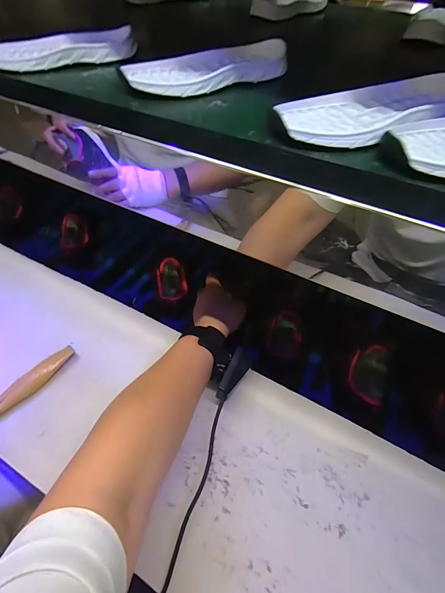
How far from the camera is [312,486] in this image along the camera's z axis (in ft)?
1.225

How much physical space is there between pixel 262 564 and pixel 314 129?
0.451 m

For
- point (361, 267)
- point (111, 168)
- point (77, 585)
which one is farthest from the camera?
point (361, 267)

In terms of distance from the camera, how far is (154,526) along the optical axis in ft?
1.126

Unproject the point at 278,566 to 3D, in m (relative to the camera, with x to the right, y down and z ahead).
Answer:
(0.061, 0.291, 0.329)

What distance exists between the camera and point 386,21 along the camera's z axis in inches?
26.87

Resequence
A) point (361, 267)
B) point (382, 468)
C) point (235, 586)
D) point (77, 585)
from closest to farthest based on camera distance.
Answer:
1. point (77, 585)
2. point (235, 586)
3. point (382, 468)
4. point (361, 267)

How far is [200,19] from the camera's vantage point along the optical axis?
728mm

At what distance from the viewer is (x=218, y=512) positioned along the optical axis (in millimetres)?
355

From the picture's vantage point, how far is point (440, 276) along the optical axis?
63.4 cm

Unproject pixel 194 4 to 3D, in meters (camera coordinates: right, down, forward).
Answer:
(-0.064, -0.669, 0.699)

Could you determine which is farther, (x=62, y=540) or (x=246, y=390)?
(x=246, y=390)

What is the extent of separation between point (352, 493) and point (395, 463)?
6.9cm

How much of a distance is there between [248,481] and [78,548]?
23.1cm

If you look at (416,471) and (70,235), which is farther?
(70,235)

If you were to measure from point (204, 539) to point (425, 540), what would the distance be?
0.248 m

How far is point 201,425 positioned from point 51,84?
1.542 feet

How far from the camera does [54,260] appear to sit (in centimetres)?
67.1

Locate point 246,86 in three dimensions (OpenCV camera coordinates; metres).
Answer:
(0.029, -0.250, 0.364)

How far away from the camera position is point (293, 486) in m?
0.373

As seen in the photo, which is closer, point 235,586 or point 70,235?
point 235,586

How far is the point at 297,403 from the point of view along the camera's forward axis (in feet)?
1.427

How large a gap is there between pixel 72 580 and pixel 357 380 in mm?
416
